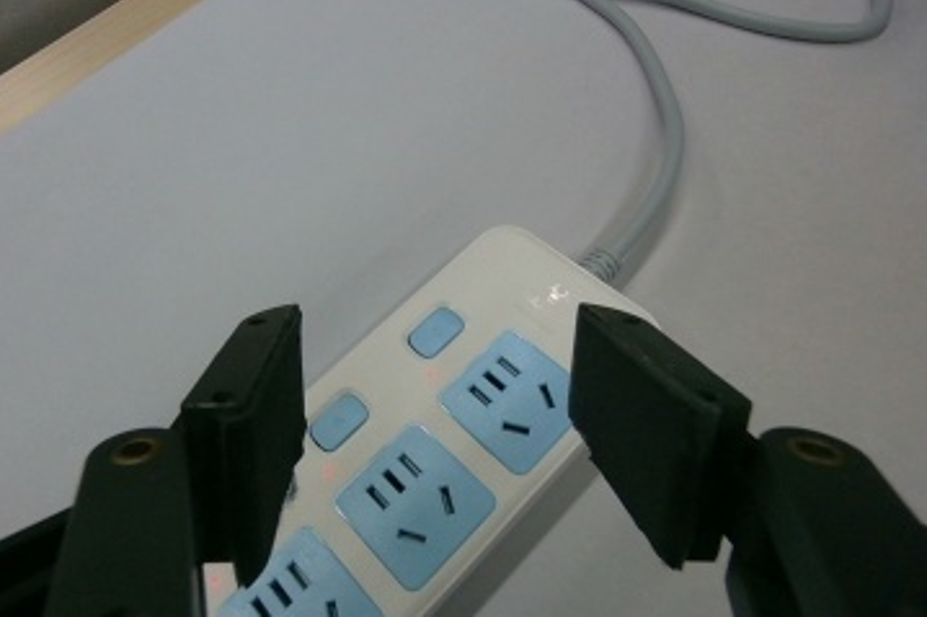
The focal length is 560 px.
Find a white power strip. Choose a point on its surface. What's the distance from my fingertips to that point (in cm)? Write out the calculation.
Where the fingertips would meet: pixel (440, 344), depth ≈ 11.4 cm
White power strip: pixel (442, 442), depth ≈ 16.4 cm
Forward = object depth - fingertip depth = 16.4 - 11.4 = 5.0 cm
Right of the fingertips ≈ 0.5 cm
Down from the fingertips ≈ 3.2 cm
Straight-line distance = √(forward² + right² + down²) = √(5.0² + 0.5² + 3.2²) = 6.0 cm
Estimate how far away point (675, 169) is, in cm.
23.9
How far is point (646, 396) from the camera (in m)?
0.081
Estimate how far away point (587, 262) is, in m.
0.199
